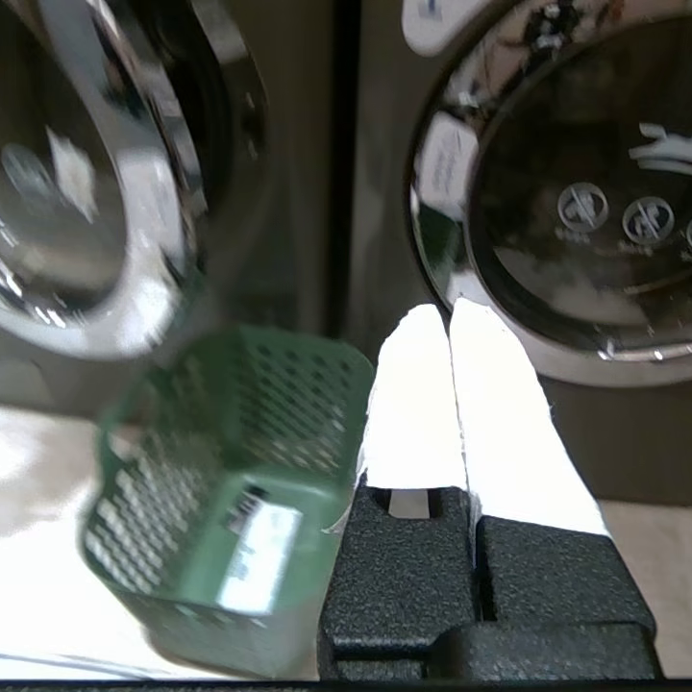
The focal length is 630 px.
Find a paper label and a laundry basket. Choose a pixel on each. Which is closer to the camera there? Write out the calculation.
Paper label: at (451, 142), depth ≈ 66.4 cm
Laundry basket: at (224, 496), depth ≈ 100.7 cm
Comparison: 66.4 < 100.7
Closer: paper label
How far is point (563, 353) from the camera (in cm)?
82.3
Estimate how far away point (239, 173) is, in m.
0.775
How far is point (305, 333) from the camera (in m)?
0.941
